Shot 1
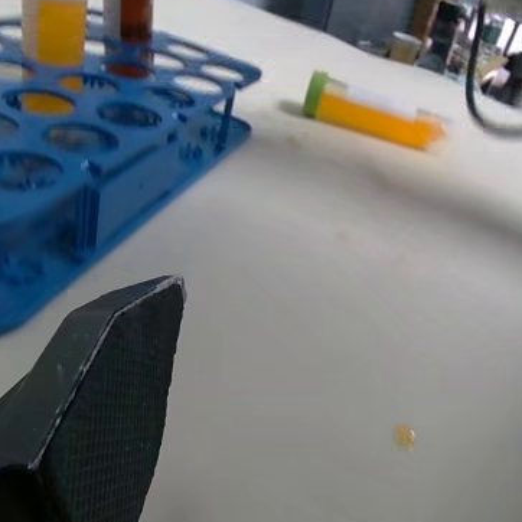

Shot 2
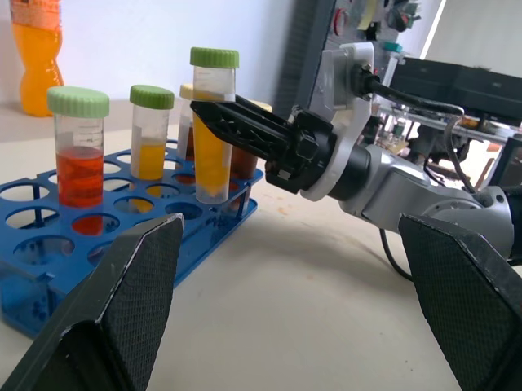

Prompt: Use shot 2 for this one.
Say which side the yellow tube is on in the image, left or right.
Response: left

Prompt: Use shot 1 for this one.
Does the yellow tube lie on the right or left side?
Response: right

